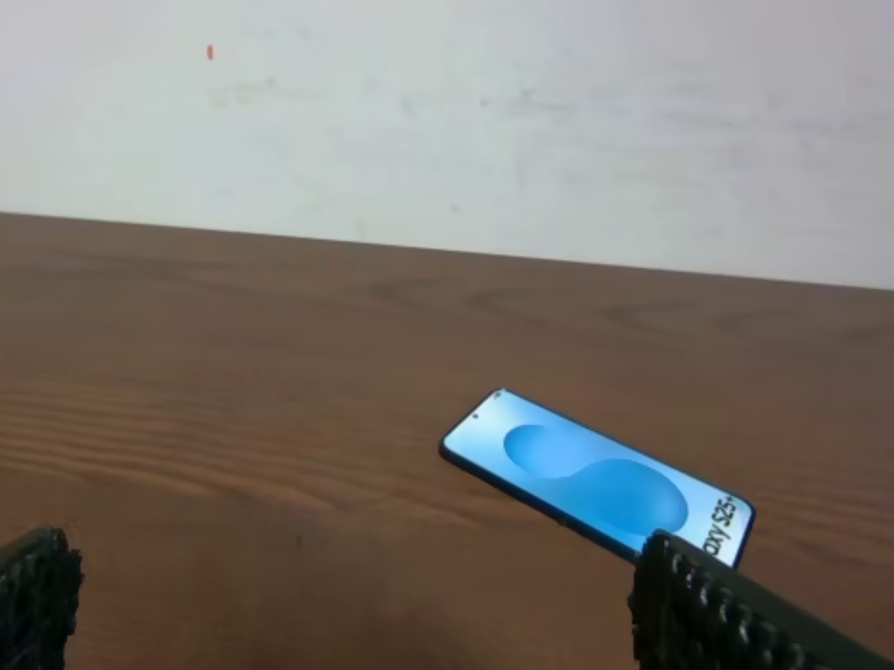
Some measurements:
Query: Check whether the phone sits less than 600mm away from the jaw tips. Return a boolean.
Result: True
